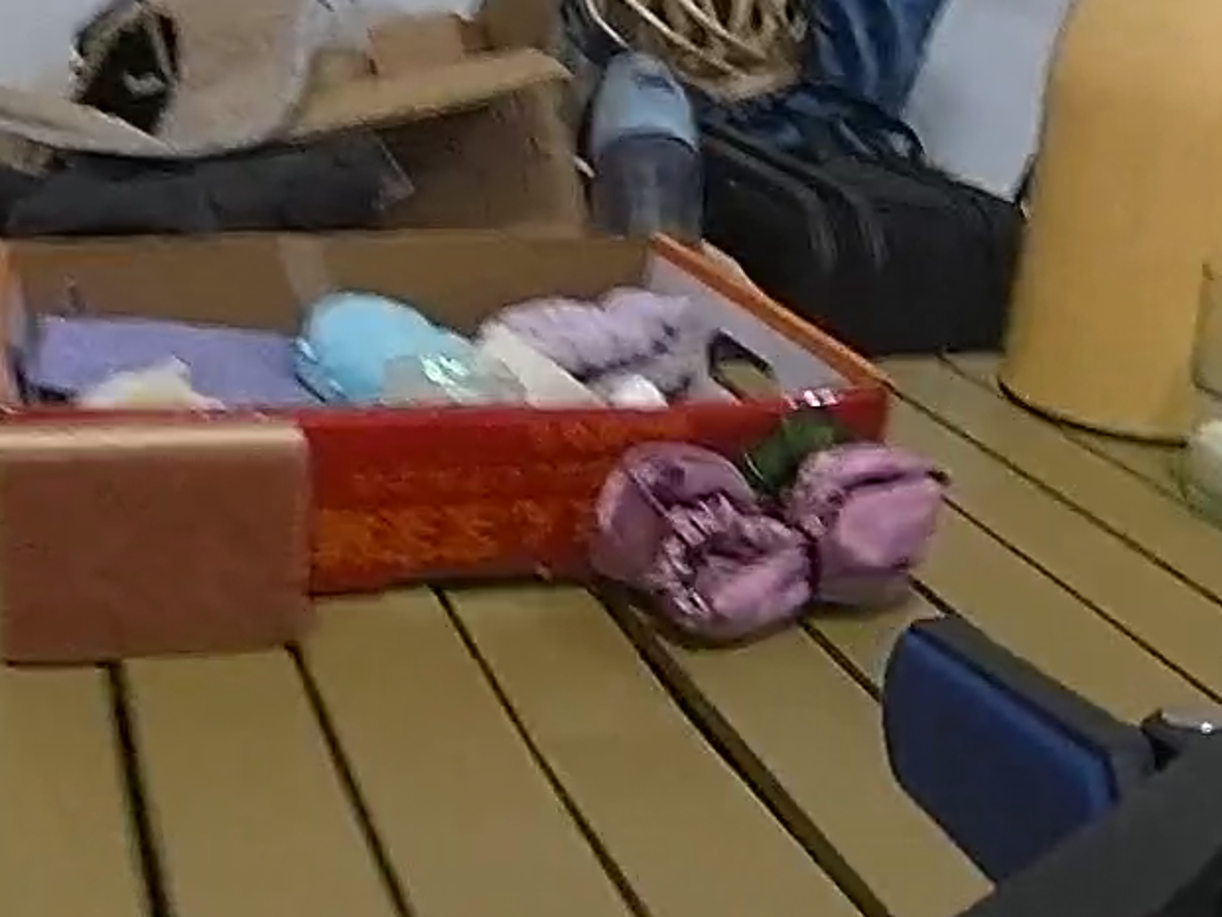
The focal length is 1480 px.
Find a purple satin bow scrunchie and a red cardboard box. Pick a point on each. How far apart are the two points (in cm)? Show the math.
Purple satin bow scrunchie: pixel (686, 535), depth ≈ 47.0 cm
Red cardboard box: pixel (412, 490), depth ≈ 48.2 cm
Offset across the image ≈ 9.0 cm
Depth offset = 48.2 − 47.0 = 1.2 cm
Straight-line distance = √(offset across the image² + depth offset²) = √(9.0² + 1.2²) = 9.1 cm
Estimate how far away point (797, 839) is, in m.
0.38
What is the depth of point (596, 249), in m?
0.72
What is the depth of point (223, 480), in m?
0.43
